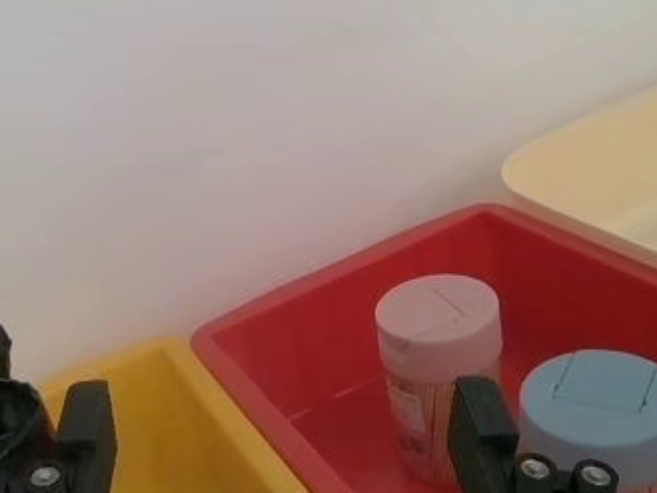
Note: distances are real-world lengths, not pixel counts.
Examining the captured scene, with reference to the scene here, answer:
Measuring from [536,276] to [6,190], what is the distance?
0.263 meters

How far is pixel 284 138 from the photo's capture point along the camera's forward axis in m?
0.413

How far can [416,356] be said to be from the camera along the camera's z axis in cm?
32.1

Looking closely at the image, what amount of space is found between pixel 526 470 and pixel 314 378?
0.267 m

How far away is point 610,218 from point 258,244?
0.792 feet

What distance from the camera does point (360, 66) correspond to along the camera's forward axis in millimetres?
426

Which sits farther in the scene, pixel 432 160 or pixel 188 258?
pixel 432 160

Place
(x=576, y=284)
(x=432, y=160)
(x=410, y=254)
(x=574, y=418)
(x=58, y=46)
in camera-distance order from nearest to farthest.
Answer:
(x=574, y=418) → (x=58, y=46) → (x=576, y=284) → (x=410, y=254) → (x=432, y=160)

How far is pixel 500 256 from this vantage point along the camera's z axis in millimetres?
439

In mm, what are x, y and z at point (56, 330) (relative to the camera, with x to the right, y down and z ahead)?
(-132, 40, 372)

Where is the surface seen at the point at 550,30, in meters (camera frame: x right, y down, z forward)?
(0.129, -0.125, 0.491)

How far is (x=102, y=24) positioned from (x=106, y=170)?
0.210ft

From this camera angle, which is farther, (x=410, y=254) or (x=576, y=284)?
(x=410, y=254)

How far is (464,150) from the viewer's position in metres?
0.483

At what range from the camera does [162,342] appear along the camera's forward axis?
1.216 feet

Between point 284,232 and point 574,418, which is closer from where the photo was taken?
point 574,418

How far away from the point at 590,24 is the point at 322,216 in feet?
0.685

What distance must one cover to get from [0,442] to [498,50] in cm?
38.6

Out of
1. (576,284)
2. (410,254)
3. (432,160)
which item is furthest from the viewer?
(432,160)

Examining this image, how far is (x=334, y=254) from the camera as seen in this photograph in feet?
1.485

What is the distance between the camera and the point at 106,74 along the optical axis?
0.354 meters

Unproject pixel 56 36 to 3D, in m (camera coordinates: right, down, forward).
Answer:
(-0.116, -0.089, 0.338)

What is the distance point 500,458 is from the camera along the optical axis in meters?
0.157
